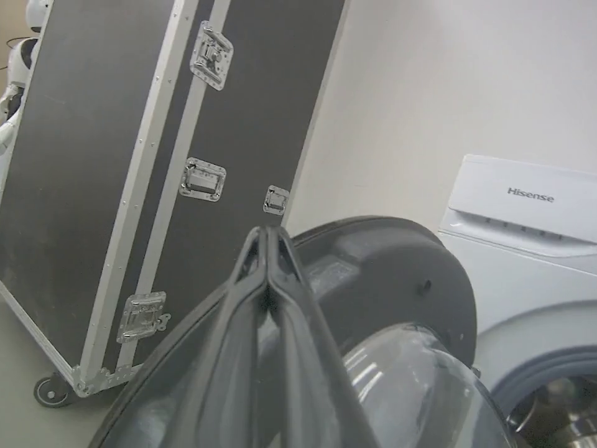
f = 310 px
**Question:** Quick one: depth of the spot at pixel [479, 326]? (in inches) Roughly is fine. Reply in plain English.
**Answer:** The distance between the lens and the spot at pixel [479, 326] is 19 inches.

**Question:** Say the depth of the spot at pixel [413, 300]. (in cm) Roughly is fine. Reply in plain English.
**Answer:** The spot at pixel [413, 300] lies at roughly 27 centimetres from the camera.

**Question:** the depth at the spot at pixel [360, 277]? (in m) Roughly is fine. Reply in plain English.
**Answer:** The camera is separated from the spot at pixel [360, 277] by 0.21 metres.

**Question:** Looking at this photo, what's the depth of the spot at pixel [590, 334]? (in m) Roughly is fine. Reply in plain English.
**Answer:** The spot at pixel [590, 334] appears at a camera distance of 0.41 metres.

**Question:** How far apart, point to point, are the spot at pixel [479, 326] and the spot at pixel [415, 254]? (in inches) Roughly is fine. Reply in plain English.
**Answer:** The spot at pixel [479, 326] and the spot at pixel [415, 254] sit about 12 inches from each other.

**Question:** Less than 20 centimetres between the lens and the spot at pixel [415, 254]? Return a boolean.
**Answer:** False

